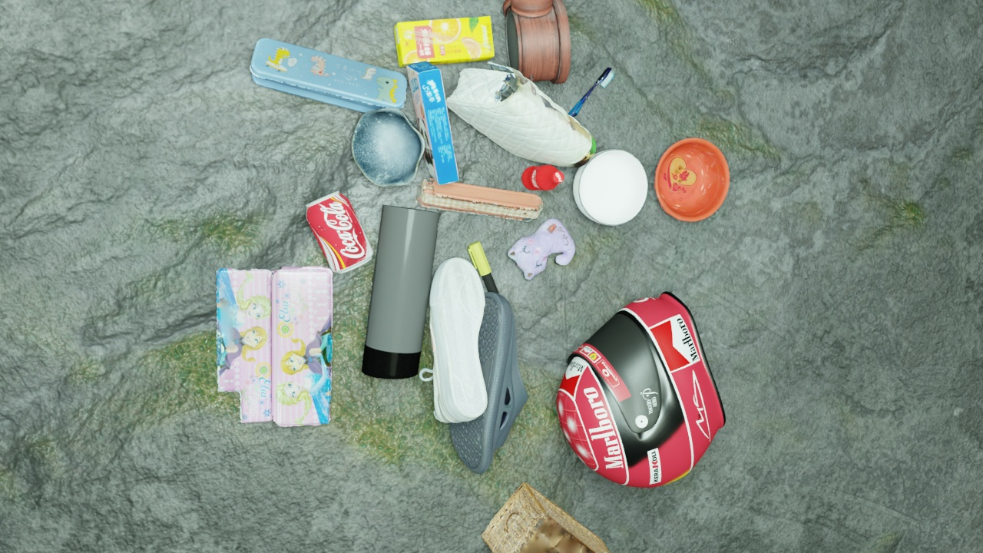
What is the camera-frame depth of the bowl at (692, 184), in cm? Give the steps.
Edges: (692, 137), (692, 221)
Actual size across the view: about 13.4 cm
Size in the image = 221 - 137 = 84 px
Focal length: about 700 px
Depth = focal length * actual size / size in the image = 700 * 13.4 / 84 = 111.7 cm
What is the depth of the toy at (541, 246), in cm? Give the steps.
Edges: (518, 267), (568, 232)
Actual size across the view: about 9.3 cm
Size in the image = sqrt((568 - 518)^2 + (267 - 232)^2) = 61 px
Depth = focal length * actual size / size in the image = 700 * 9.3 / 61 = 106.7 cm
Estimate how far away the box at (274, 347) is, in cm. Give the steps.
Edges: (281, 268), (281, 427)
Actual size across the view: about 22.5 cm
Size in the image = 427 - 268 = 159 px
Depth = focal length * actual size / size in the image = 700 * 22.5 / 159 = 99.1 cm
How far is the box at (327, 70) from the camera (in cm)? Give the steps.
Edges: (251, 58), (405, 99)
Actual size across the view: about 21.8 cm
Size in the image = sqrt((405 - 251)^2 + (99 - 58)^2) = 159 px
Depth = focal length * actual size / size in the image = 700 * 21.8 / 159 = 96.0 cm
